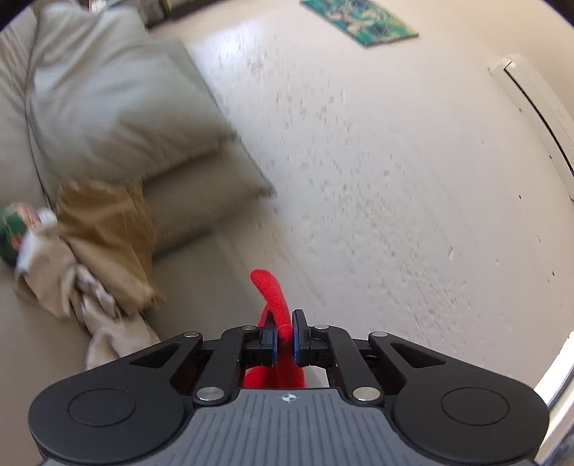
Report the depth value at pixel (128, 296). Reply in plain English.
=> The estimated depth of pixel (128, 296) from the camera is 330 mm.
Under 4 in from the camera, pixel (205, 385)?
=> Yes.
